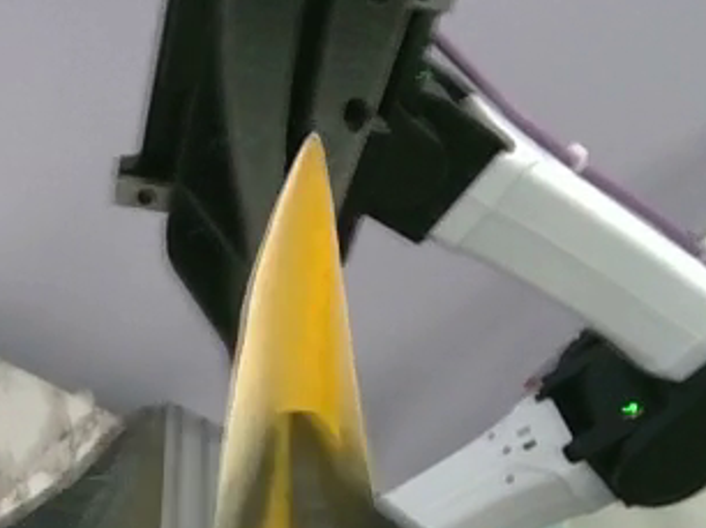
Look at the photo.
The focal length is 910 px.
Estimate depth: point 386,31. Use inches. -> 9.7 in.
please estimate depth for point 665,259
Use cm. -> 44.0 cm.
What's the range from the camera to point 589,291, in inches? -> 17.3 in.
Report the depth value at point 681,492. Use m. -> 0.509 m.
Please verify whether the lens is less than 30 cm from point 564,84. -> Nope.
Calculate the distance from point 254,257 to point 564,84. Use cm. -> 55.6 cm.
